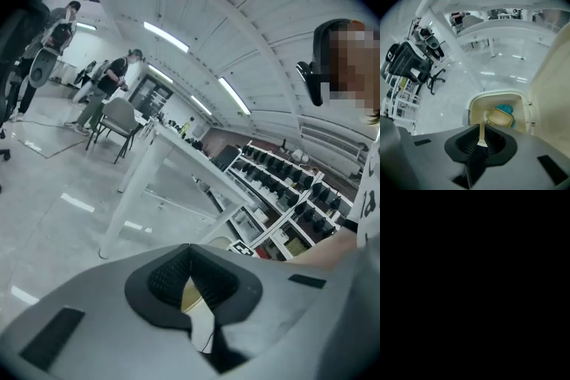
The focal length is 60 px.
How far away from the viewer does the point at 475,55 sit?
1105mm

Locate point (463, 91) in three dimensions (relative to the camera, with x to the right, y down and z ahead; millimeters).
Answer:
(-187, -60, 861)

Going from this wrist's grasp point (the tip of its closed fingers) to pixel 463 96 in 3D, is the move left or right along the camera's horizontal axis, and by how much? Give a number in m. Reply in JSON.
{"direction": "left", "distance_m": 0.184}

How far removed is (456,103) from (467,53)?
4.369 ft

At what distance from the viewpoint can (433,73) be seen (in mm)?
1764

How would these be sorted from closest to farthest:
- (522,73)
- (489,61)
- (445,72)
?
(522,73)
(489,61)
(445,72)

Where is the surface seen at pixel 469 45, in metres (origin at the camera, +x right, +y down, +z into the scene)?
(-0.255, -1.704, 1.552)

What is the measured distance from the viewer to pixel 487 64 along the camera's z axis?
33.59 inches

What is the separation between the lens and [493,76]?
2.381 ft

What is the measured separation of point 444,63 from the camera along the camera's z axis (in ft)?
5.341

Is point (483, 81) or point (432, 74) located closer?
point (483, 81)

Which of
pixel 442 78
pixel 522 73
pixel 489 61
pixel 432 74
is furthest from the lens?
pixel 432 74

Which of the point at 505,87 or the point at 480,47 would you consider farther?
the point at 480,47

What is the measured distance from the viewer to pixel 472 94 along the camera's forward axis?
77.2 cm

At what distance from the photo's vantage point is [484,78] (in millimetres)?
770

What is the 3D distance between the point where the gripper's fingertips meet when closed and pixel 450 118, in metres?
0.843

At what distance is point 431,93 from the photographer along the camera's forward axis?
1.133m

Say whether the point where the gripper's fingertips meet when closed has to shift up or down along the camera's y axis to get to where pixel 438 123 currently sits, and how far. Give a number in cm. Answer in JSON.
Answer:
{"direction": "down", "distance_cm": 44.6}

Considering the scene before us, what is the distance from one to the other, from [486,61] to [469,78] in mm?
425

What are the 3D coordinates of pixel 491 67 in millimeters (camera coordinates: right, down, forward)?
(248, -447, 806)

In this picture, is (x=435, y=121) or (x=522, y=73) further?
(x=435, y=121)

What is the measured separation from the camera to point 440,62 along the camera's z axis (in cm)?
188.7

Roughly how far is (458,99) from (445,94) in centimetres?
35.0

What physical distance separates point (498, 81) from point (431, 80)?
145.5 centimetres

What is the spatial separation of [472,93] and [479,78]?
9.45 inches

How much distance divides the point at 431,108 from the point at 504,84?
4.763ft

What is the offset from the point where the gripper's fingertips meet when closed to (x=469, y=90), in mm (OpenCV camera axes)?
(-85, -121, 705)
